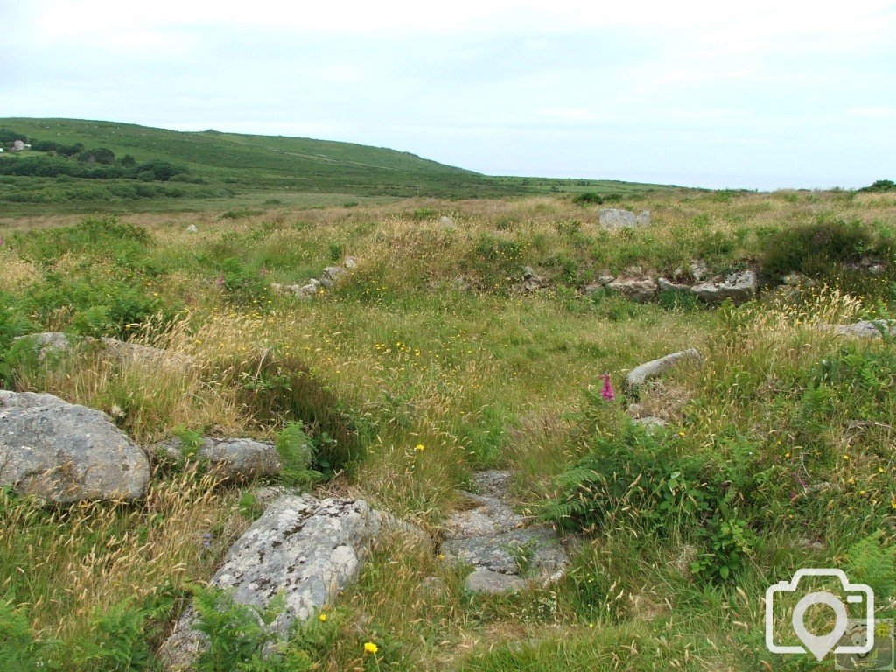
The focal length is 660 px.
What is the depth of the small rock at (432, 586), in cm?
400.0
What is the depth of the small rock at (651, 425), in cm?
514.5
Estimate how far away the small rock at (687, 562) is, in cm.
384.6
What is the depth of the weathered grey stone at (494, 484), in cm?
580.1
